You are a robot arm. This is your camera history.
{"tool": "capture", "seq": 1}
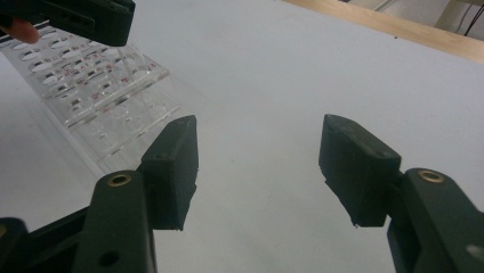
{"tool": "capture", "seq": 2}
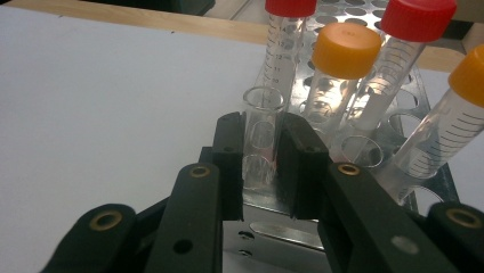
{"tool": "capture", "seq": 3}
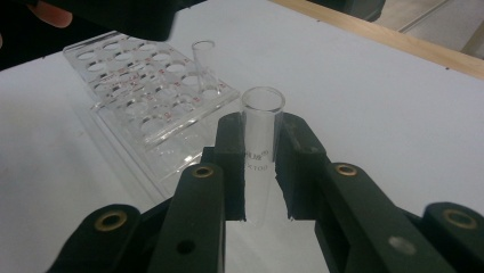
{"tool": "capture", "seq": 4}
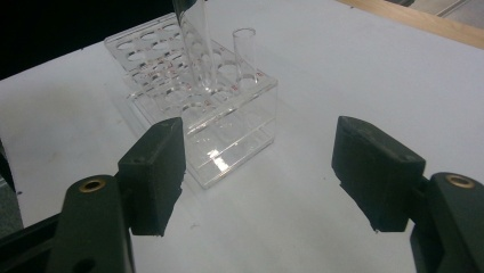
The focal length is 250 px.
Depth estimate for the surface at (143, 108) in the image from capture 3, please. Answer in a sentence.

The surface at (143, 108) in the image from capture 3 lies at roughly 177 millimeters from the camera.

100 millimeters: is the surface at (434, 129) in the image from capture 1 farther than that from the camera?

yep

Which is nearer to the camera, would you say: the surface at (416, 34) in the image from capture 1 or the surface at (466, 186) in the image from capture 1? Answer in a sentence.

In the comparison between the surface at (416, 34) in the image from capture 1 and the surface at (466, 186) in the image from capture 1, the closer to the camera is the surface at (466, 186) in the image from capture 1.

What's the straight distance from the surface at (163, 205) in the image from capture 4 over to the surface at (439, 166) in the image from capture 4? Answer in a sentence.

The segment joining the surface at (163, 205) in the image from capture 4 and the surface at (439, 166) in the image from capture 4 has a length of 230 millimeters.

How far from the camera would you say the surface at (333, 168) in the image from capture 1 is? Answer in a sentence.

The scene depth at the surface at (333, 168) in the image from capture 1 is 94 millimeters.

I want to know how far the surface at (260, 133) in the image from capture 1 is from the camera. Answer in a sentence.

The distance from the camera to the surface at (260, 133) in the image from capture 1 is 235 millimeters.

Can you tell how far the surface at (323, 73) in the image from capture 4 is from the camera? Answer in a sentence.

From the look of it, the surface at (323, 73) in the image from capture 4 is 295 millimeters from the camera.

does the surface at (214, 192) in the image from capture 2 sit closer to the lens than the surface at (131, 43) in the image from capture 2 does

yep

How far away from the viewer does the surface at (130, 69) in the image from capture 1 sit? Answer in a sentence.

The scene depth at the surface at (130, 69) in the image from capture 1 is 189 millimeters.

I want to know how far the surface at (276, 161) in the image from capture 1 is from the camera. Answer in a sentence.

Looking through the camera, the surface at (276, 161) in the image from capture 1 is about 214 millimeters away.

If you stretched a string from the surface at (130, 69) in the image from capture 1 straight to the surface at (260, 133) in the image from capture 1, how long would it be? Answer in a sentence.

Going straight from the surface at (130, 69) in the image from capture 1 to the surface at (260, 133) in the image from capture 1 covers 123 millimeters.

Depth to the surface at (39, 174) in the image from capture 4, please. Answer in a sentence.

The scene depth at the surface at (39, 174) in the image from capture 4 is 229 millimeters.

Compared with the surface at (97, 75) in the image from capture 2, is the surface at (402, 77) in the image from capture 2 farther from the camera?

nope

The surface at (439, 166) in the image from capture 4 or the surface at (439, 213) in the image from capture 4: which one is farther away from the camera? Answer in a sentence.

Depth comparison of the surface at (439, 166) in the image from capture 4 and the surface at (439, 213) in the image from capture 4: the farther is the surface at (439, 166) in the image from capture 4.

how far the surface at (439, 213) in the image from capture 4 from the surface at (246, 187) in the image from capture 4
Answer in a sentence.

The estimated distance from the surface at (246, 187) in the image from capture 4 to the surface at (439, 213) in the image from capture 4 is 155 millimeters.

